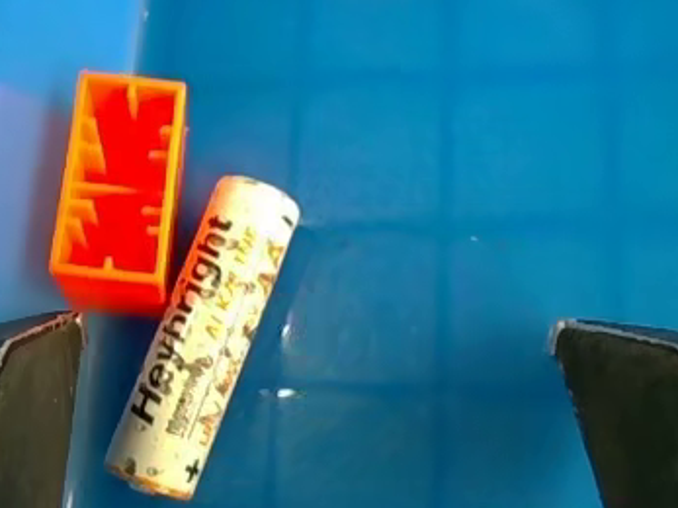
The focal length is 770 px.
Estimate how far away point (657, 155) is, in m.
0.117
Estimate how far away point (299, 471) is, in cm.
11.3
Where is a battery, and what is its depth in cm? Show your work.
Pixel: (172, 413)
Edge pixels: (143, 489), (265, 184)
Apparent size = √((265 − 143)² + (489 − 184)²) = 328 px
Real size ≈ 4.7 cm
Distance from the camera = focal length × real size / apparent size = 770 × 4.7 / 328 = 11.0 cm
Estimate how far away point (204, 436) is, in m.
0.110
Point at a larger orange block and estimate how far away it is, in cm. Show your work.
Pixel: (126, 147)
Edge pixels: (105, 309), (132, 76)
Apparent size = √((132 − 105)² + (309 − 76)²) = 235 px
Real size ≈ 3.4 cm
Distance from the camera = focal length × real size / apparent size = 770 × 3.4 / 235 = 11.1 cm
